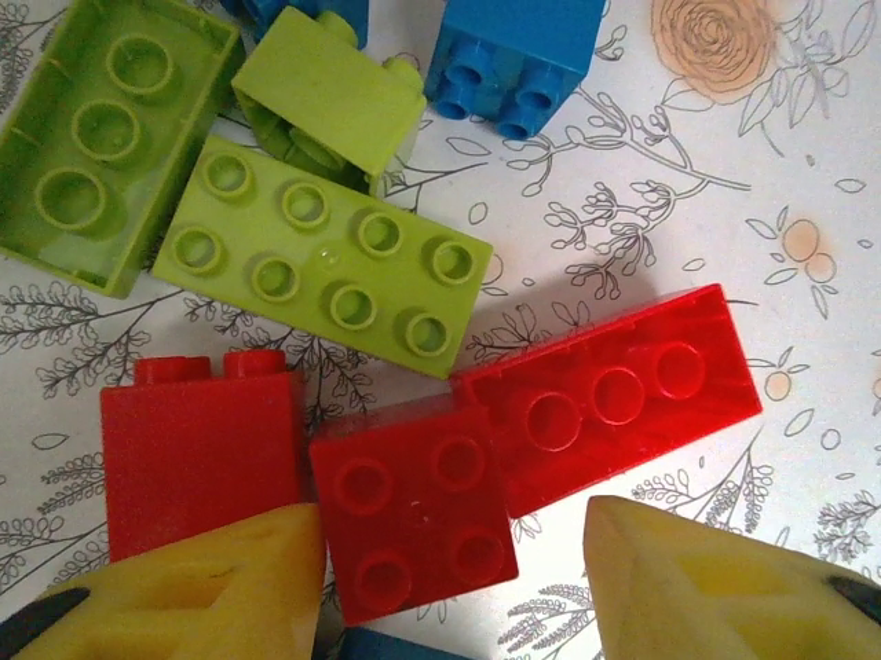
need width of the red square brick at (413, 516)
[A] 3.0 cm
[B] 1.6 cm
A
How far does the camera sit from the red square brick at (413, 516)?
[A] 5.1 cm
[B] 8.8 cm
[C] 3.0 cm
B
